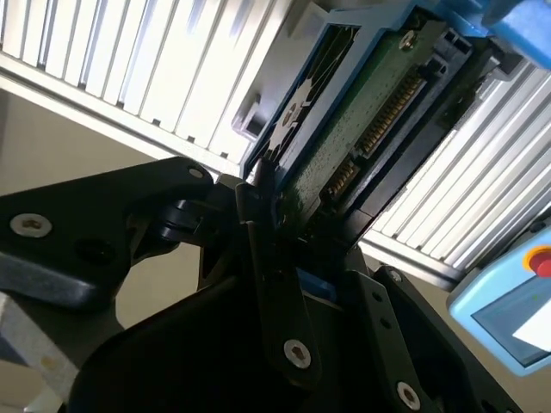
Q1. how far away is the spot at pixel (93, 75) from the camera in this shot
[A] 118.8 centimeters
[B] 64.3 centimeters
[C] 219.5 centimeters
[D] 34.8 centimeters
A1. D

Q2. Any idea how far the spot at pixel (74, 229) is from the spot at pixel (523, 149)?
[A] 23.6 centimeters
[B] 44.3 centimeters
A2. B

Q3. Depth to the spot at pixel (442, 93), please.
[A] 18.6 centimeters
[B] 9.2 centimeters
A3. B

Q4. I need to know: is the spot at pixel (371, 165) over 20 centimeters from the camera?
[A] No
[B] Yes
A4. A

